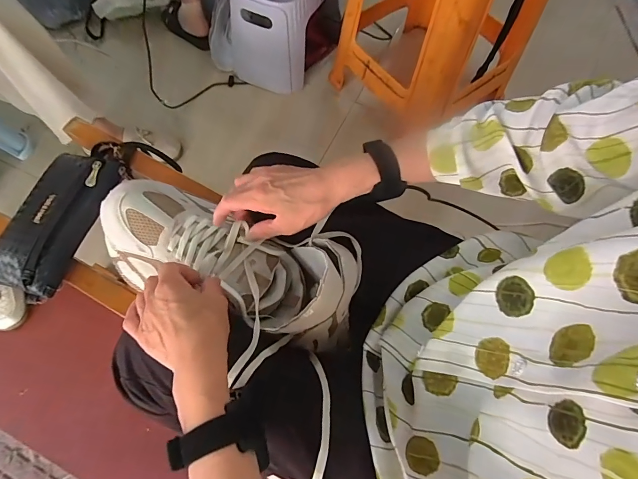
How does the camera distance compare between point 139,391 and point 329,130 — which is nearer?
point 139,391

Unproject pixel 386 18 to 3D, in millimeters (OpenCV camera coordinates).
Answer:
(206, -671, 1088)

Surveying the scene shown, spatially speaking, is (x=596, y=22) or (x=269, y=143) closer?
(x=269, y=143)

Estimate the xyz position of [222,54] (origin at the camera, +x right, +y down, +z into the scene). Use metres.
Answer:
(-0.282, -0.541, 1.046)

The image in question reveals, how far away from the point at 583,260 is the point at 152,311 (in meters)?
0.343

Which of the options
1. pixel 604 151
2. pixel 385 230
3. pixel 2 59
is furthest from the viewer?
pixel 2 59

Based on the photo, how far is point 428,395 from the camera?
0.311m

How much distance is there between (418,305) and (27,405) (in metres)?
0.860

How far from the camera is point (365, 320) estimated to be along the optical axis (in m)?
0.463

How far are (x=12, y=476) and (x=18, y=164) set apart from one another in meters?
0.730

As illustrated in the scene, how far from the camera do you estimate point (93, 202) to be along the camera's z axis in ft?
1.666

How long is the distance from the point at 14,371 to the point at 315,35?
3.753 feet

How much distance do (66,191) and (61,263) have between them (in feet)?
0.327

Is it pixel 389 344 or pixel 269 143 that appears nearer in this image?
pixel 389 344

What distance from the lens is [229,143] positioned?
3.289ft

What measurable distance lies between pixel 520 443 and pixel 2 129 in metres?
1.203

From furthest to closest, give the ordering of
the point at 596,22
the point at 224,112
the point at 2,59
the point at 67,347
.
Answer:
the point at 596,22 → the point at 224,112 → the point at 67,347 → the point at 2,59

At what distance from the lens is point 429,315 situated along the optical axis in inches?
14.75

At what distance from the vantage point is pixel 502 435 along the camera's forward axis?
24.6cm

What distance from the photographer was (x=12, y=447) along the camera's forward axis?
0.732 meters

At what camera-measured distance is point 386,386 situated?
0.356 metres

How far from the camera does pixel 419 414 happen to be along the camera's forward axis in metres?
0.310

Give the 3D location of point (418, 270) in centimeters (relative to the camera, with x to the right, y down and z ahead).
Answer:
(11.4, 3.6, 40.9)
